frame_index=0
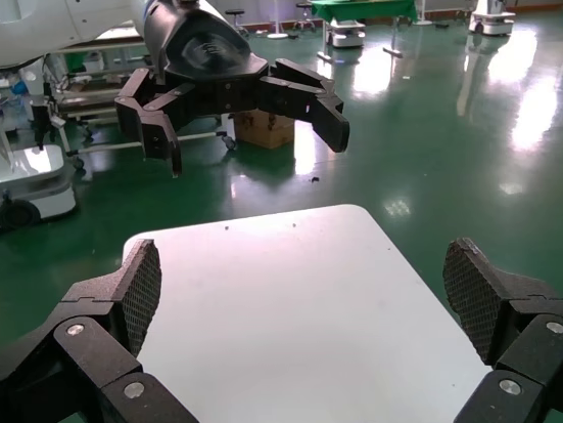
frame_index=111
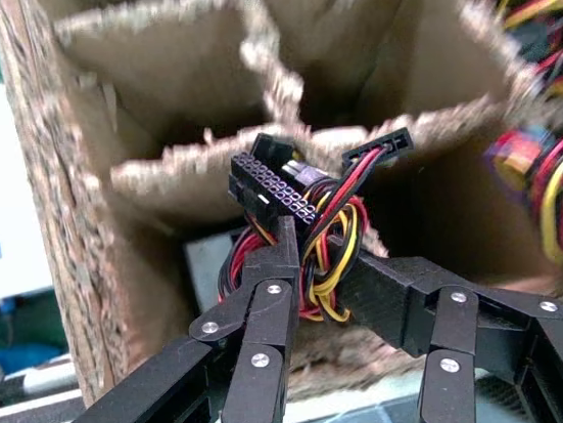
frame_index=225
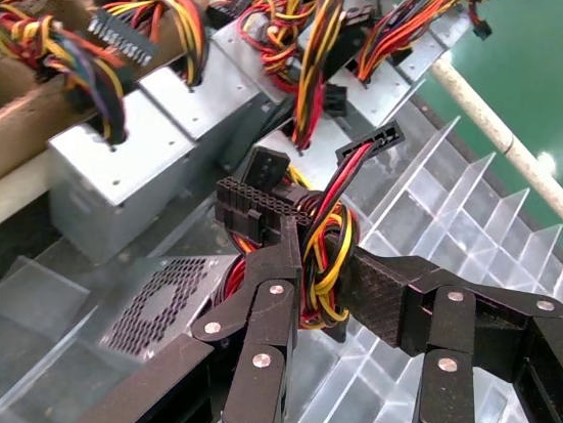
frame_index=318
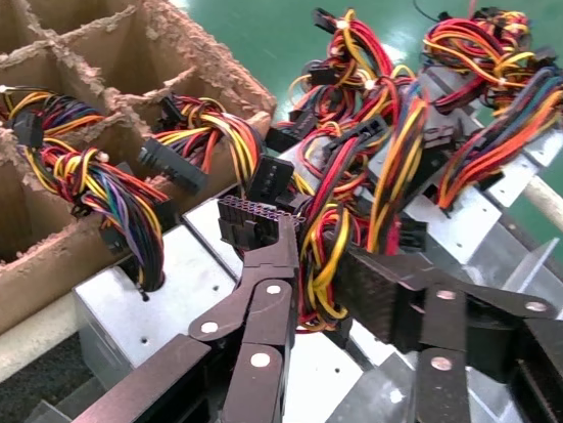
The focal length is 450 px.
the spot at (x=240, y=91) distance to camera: 0.4 m
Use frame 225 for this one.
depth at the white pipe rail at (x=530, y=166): 0.6 m
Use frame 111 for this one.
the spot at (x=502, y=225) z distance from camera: 0.2 m
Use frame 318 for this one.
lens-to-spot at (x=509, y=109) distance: 0.3 m
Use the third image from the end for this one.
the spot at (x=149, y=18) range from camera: 0.2 m
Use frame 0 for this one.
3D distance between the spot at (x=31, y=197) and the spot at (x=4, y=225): 0.2 m
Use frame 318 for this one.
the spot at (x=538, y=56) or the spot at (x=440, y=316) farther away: the spot at (x=538, y=56)
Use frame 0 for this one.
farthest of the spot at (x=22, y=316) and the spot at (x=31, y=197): the spot at (x=31, y=197)
